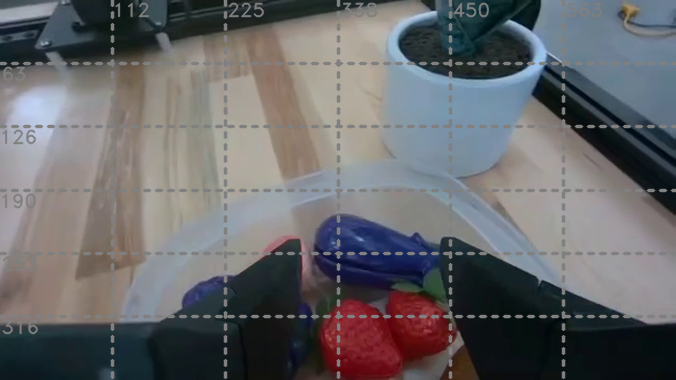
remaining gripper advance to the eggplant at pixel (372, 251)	44 millimeters
